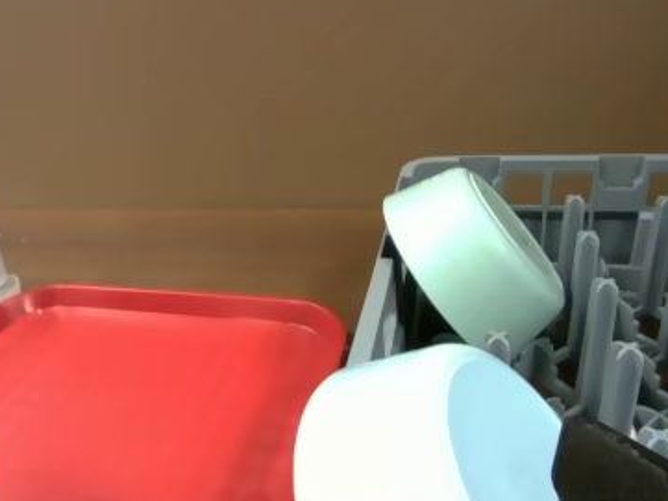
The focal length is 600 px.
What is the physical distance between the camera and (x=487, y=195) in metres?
0.351

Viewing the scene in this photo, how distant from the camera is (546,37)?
552 millimetres

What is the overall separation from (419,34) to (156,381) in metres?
0.388

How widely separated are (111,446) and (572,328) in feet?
0.950

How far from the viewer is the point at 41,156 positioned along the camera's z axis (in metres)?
0.673

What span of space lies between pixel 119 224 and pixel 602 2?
0.517 m

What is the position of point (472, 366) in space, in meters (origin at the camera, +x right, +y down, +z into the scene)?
(0.046, 0.039, 0.212)

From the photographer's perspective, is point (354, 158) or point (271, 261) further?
point (354, 158)

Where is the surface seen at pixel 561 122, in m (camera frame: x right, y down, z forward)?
(0.213, -0.121, 0.586)

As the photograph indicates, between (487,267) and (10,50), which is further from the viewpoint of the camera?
(10,50)

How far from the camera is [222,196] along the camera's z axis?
667mm

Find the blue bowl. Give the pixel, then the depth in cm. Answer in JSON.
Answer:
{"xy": [426, 446], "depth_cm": 18.2}

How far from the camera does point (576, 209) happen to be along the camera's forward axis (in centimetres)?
40.2

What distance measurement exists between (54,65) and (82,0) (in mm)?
81

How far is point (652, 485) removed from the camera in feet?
0.255

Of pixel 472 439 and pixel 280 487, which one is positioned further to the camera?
pixel 280 487

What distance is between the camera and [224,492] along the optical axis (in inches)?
12.65

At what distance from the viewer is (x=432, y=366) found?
0.206 m
